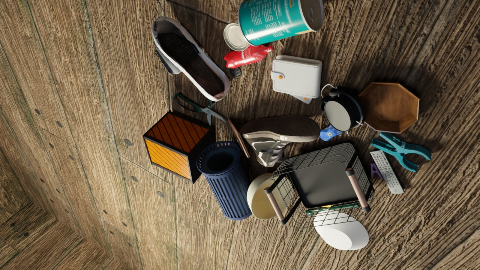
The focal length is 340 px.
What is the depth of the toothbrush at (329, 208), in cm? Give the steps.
Opposite edges: (305, 213), (359, 203)
Real span across the line of sight ~ 16.6 cm
Apparent span = sqrt((359 - 305)**2 + (213 - 203)**2) = 55 px
Distance = focal length * real span / apparent span = 340 * 16.6 / 55 = 102.6 cm
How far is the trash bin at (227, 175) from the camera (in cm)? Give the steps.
Opposite edges: (214, 143), (235, 220)
Real span across the line of sight ~ 25.7 cm
Apparent span = sqrt((235 - 214)**2 + (220 - 143)**2) = 80 px
Distance = focal length * real span / apparent span = 340 * 25.7 / 80 = 109.2 cm
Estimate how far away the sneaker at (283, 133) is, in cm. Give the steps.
Opposite edges: (257, 161), (317, 123)
Real span across the line of sight ~ 18.9 cm
Apparent span = sqrt((317 - 257)**2 + (161 - 123)**2) = 71 px
Distance = focal length * real span / apparent span = 340 * 18.9 / 71 = 90.5 cm
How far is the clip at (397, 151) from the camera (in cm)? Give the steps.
Opposite edges: (381, 132), (428, 160)
Real span across the line of sight ~ 12.4 cm
Apparent span = sqrt((428 - 381)**2 + (160 - 132)**2) = 55 px
Distance = focal length * real span / apparent span = 340 * 12.4 / 55 = 76.7 cm
